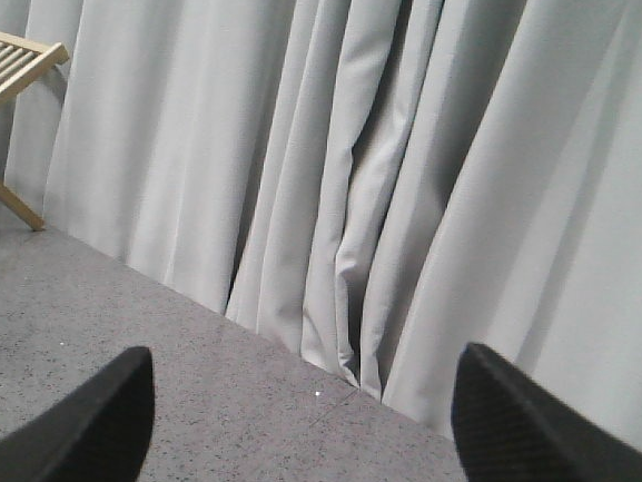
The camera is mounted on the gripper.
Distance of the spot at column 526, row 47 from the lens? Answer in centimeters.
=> roughly 47.2 cm
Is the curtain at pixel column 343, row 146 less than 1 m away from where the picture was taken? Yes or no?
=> yes
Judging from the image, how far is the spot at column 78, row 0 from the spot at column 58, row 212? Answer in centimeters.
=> roughly 30.7 cm
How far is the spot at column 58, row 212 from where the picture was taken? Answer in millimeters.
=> roughly 828 mm
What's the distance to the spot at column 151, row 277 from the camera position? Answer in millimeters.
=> roughly 755 mm
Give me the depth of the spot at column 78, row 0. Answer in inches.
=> roughly 30.2 in
